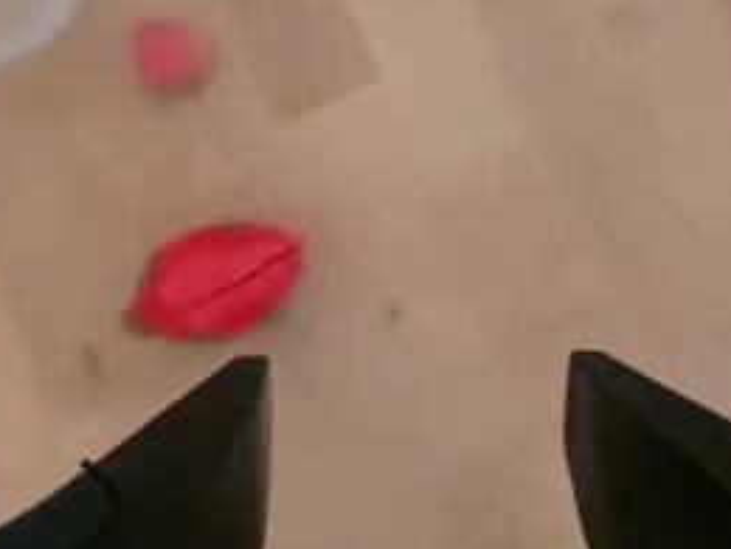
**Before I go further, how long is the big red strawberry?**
I'd put the big red strawberry at 6 centimetres.

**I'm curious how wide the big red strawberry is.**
Approximately 4 centimetres.

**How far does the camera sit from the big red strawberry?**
Roughly 34 centimetres from the viewpoint.

